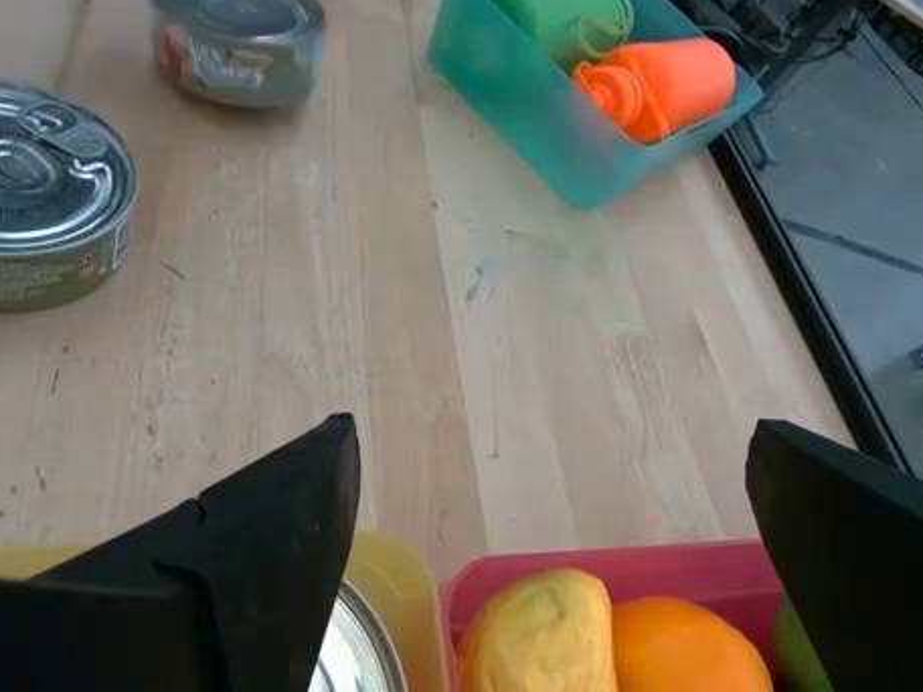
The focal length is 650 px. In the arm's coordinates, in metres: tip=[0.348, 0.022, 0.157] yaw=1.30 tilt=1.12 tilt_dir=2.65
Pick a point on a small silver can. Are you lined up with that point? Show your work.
Small silver can: pixel (355, 630)
Going straight down, the gripper lands at: (379, 609)
Gap right in the picture ≈ -0.010 m
Gap up in the picture ≈ -0.012 m
Picture right, in the arm's axes = (cos(yaw), sin(yaw)) = (cos(1.30), sin(1.30)) = (0.267, 0.964)
Picture up, in the arm's axes = (-sin(yaw), cos(yaw)) = (-0.964, 0.267)
Move = gap right × picture right + gap up × picture up = -0.010 × (0.267, 0.964) + (-0.012) × (-0.964, 0.267) = (0.009, -0.013) m
New position = tip + move = (0.348, 0.022) + (0.009, -0.013) = (0.357, 0.009) m
Length of the move = √(0.009² + (-0.013)²) = 0.016 m
Lined up (within 0.02 m)? 0.016 < 0.02, so yes
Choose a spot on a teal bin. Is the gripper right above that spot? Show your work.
Teal bin: pixel (517, 88)
Going straight down, the gripper lands at: (379, 609)
Gap right in the picture ≈ 0.059 m
Gap up in the picture ≈ 0.343 m
Picture right, in the arm's axes = (cos(yaw), sin(yaw)) = (cos(1.30), sin(1.30)) = (0.267, 0.964)
Picture up, in the arm's axes = (-sin(yaw), cos(yaw)) = (-0.964, 0.267)
Move = gap right × picture right + gap up × picture up = 0.059 × (0.267, 0.964) + 0.343 × (-0.964, 0.267) = (-0.315, 0.148) m
New position = tip + move = (0.348, 0.022) + (-0.315, 0.148) = (0.033, 0.170) m
Length of the move = √((-0.315)² + 0.148²) = 0.348 m
Lined up (within 0.02 m)? 0.348 ≥ 0.02, so no
